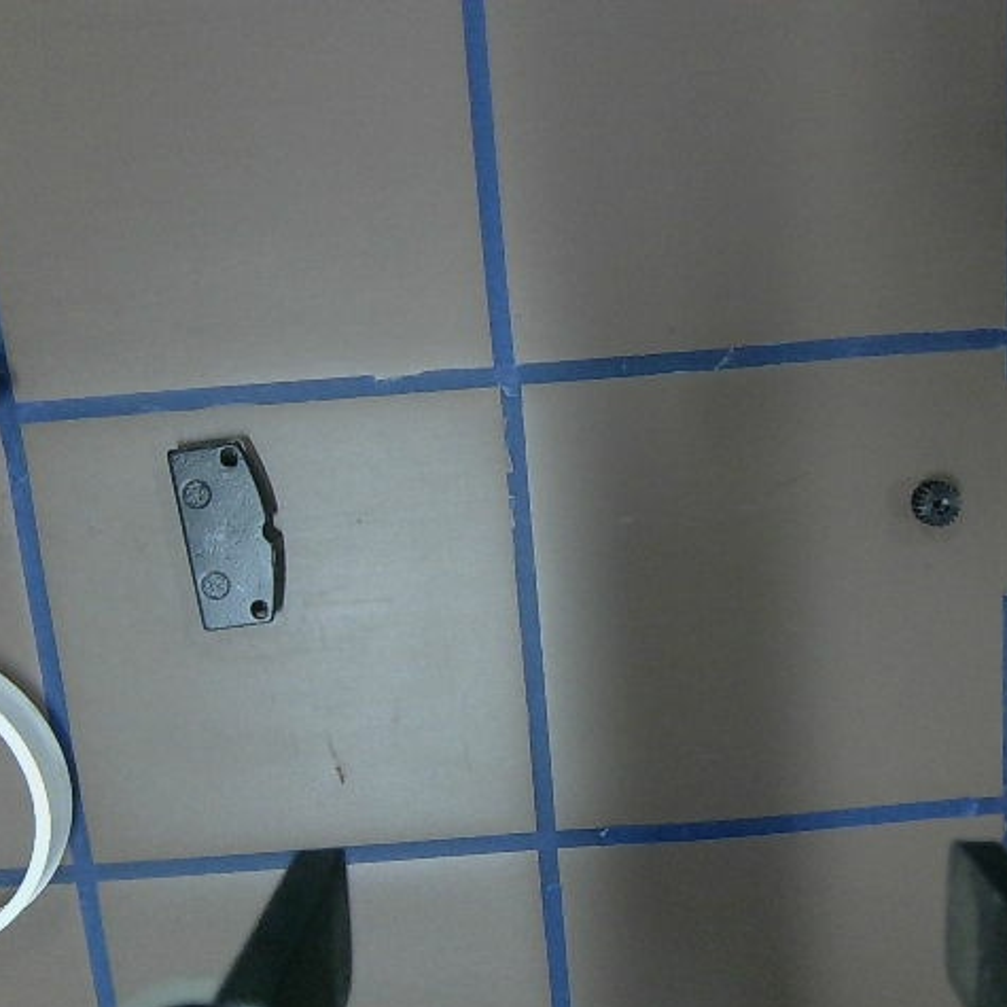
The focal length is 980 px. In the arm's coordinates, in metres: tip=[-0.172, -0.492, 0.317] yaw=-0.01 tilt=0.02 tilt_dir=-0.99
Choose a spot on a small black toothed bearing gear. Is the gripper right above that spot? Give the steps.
Small black toothed bearing gear: at (933, 499)
Where the gripper would land: (587, 543)
Gap right in the picture ≈ 0.166 m
Gap up in the picture ≈ 0.019 m
Picture right, in the arm's axes = (cos(yaw), sin(yaw)) = (cos(-0.01), sin(-0.01)) = (1.000, -0.010)
Picture up, in the arm's axes = (-sin(yaw), cos(yaw)) = (0.010, 1.000)
Move = gap right × picture right + gap up × picture up = 0.166 × (1.000, -0.010) + 0.019 × (0.010, 1.000) = (0.166, 0.017) m
Target = tip + move = (-0.172, -0.492) + (0.166, 0.017) = (-0.006, -0.475) m
Length of the move = √(0.166² + 0.017²) = 0.167 m
Lined up (within 0.02 m)? 0.167 ≥ 0.02, so no
